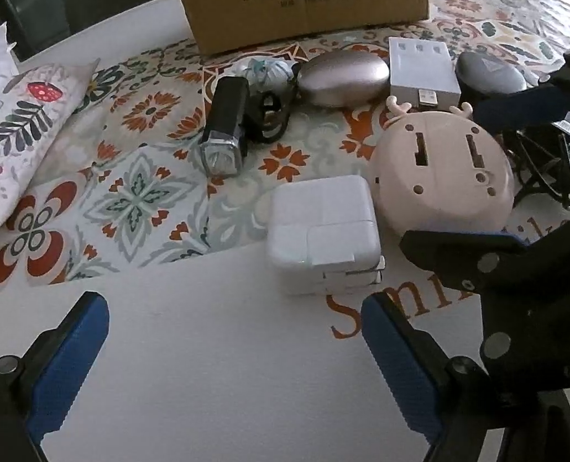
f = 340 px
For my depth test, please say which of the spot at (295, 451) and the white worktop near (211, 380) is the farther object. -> white worktop near (211, 380)
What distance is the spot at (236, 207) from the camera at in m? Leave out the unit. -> 0.180
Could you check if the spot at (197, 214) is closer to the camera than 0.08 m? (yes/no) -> No
